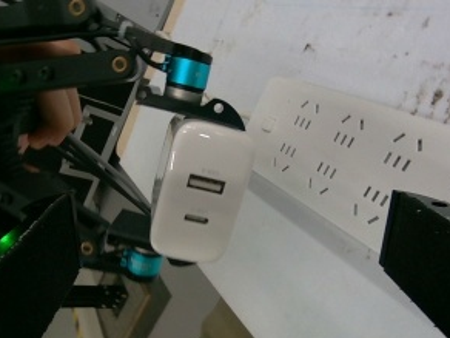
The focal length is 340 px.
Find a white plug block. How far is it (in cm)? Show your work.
Position in the image: (347, 150)
Edges: (365, 244), (404, 112)
Apparent size = √((404 − 365)² + (244 − 112)²) = 138 px
Physical size ≈ 8.8 cm
Depth = focal length × physical size ÷ apparent size = 340 × 8.8 ÷ 138 = 21.7 cm
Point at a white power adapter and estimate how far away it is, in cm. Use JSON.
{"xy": [208, 150], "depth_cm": 8.9}
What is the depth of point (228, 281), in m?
0.339
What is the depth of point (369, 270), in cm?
23.7
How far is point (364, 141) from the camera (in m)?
0.231
